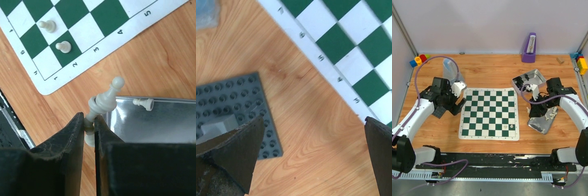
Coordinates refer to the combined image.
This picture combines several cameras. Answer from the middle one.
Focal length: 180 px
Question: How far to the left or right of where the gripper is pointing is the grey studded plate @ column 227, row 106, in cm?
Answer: Left 12.0 centimeters

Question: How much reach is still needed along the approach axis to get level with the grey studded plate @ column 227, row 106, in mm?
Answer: 64 millimeters

